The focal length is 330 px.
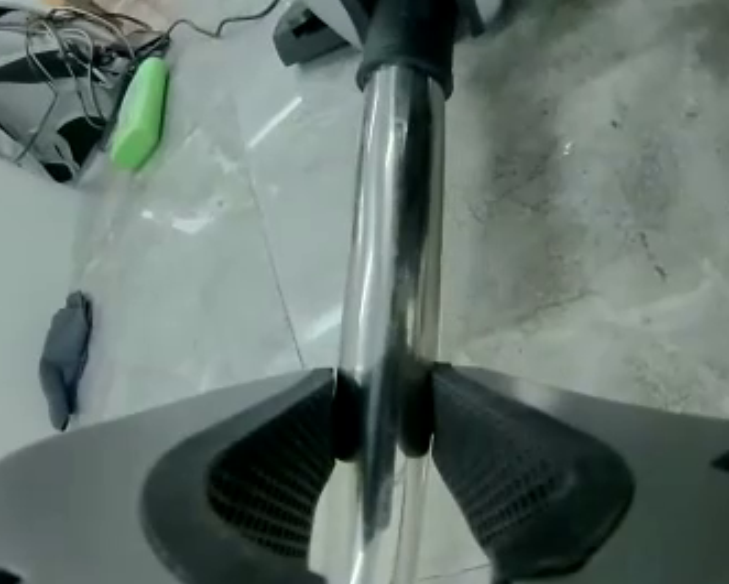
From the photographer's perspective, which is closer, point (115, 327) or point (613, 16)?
point (613, 16)

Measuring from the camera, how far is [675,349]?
0.095 meters

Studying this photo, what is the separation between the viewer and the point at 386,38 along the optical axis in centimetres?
9.8

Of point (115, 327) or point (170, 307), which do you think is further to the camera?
point (115, 327)

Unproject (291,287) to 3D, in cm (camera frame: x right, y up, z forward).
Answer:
(-4.4, 0.2, 20.3)

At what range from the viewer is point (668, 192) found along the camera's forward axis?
9.8 cm

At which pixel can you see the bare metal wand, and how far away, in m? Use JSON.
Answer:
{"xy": [399, 234], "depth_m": 0.097}

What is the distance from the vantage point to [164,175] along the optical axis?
1.125 ft

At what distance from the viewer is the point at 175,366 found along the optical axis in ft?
0.838

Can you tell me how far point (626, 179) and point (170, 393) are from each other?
0.324m

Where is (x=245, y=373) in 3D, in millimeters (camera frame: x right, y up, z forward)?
(-75, -54, 212)

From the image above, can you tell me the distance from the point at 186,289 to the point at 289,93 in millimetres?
187

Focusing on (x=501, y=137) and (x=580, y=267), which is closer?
(x=580, y=267)

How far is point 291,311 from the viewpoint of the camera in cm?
20.0

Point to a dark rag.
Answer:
(64, 358)

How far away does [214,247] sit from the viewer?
255 mm

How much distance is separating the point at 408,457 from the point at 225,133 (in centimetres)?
31.2

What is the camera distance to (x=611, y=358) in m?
0.111

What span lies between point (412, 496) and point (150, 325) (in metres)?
0.284
